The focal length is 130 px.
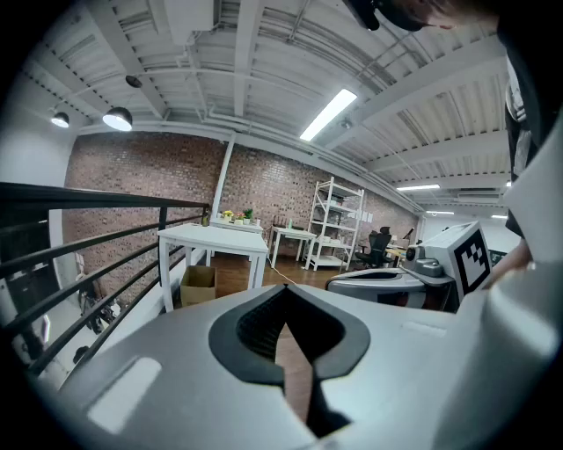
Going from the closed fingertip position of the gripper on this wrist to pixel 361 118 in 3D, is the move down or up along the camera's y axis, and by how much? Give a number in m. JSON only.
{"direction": "up", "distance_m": 1.582}

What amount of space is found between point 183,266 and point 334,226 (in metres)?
2.66

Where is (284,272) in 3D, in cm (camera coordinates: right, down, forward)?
(3.7, 85.5, 229.0)

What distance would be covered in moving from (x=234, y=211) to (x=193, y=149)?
4.965 ft

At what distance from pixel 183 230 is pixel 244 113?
7.520 ft

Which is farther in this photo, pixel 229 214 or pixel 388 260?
pixel 388 260

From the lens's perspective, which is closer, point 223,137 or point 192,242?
point 192,242

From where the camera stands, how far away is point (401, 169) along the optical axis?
9.420ft

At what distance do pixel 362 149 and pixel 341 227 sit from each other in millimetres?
1955

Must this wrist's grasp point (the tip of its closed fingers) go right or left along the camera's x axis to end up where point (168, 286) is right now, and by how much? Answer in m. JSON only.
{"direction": "left", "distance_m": 0.873}

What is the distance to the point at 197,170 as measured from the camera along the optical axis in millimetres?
2227

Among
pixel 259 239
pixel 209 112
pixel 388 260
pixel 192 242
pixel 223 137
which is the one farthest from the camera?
pixel 388 260

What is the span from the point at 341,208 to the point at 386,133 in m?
1.77

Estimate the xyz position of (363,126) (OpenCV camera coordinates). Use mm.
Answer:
(1197, -1452, 1515)

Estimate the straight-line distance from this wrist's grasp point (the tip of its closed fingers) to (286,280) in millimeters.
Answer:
2038

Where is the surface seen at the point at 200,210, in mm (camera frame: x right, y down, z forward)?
(-1601, -268, 2339)

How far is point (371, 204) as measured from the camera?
382.4cm

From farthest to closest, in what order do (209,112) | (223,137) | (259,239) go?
(223,137)
(209,112)
(259,239)

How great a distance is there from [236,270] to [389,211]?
5379mm

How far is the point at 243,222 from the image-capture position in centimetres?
196.3

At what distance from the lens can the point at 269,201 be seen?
2.73 metres

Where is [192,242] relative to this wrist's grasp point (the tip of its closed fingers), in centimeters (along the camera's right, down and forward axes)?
(-60.5, 6.5, 66.9)

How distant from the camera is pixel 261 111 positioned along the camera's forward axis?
2.01m

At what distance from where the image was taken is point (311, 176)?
2.97 metres

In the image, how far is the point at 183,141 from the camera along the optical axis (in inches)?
80.60

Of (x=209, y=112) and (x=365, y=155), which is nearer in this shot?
(x=209, y=112)

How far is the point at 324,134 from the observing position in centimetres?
244.0
